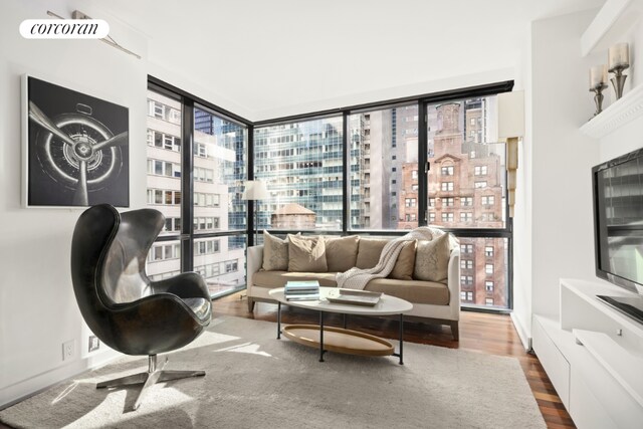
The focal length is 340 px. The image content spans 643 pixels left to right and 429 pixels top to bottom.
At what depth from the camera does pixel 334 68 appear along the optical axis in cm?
361

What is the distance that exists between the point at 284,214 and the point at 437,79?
2712mm

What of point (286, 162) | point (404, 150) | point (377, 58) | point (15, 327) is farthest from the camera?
point (286, 162)

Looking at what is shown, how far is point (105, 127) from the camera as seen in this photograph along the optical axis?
2557mm

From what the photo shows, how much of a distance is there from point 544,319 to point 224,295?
142 inches

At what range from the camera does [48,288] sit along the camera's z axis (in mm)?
2197

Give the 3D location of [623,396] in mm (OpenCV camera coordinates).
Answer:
(1176, 708, 1309)

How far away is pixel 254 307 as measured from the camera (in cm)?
395

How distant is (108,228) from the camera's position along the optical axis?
6.15 feet

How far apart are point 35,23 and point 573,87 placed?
375cm

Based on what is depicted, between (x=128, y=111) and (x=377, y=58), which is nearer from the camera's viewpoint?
(x=128, y=111)

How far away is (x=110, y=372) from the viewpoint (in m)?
2.34

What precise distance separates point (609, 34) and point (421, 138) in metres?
2.07

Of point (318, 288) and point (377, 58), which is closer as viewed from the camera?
point (318, 288)

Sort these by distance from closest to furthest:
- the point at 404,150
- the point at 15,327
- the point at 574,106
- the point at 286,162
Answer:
the point at 15,327
the point at 574,106
the point at 404,150
the point at 286,162

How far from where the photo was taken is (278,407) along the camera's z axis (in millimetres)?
1885

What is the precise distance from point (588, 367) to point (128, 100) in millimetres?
3552

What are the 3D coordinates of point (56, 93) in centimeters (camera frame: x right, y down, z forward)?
(-176, -80, 223)

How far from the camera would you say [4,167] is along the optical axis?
199cm

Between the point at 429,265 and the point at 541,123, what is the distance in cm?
153

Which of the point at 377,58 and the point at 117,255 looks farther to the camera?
the point at 377,58

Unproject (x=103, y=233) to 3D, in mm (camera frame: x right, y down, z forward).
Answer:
(-1209, 106, 1867)

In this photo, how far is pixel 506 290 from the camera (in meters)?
3.82
